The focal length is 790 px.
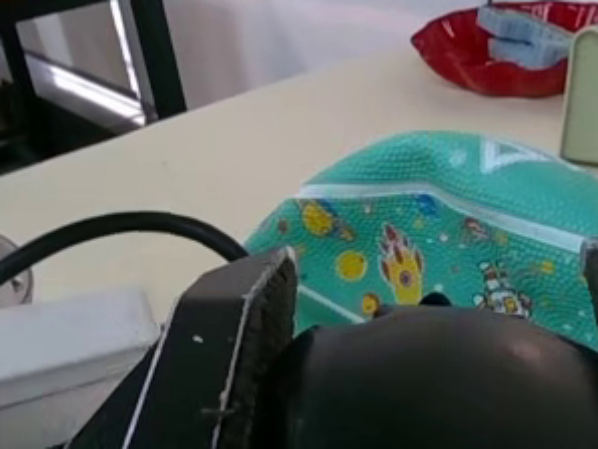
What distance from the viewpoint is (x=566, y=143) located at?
1.856ft

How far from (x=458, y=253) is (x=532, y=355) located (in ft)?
0.654

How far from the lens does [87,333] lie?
0.164 m

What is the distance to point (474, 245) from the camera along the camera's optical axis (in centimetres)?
26.3

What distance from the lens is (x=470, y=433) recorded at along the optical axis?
2.54 inches

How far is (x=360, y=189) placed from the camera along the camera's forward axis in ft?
0.971

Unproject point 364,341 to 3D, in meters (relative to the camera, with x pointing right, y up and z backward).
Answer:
(0.006, -0.011, -0.075)

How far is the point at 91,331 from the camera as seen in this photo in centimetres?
16.5

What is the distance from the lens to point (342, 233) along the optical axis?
29.9 centimetres

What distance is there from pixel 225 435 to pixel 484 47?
0.807 metres

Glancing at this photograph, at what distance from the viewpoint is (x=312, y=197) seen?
0.998 ft

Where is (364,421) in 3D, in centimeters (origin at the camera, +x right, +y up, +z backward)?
(0.6, -1.7, -6.7)

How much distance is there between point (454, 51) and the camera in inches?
31.82

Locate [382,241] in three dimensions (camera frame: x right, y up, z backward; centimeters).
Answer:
(3.1, -0.6, -29.2)
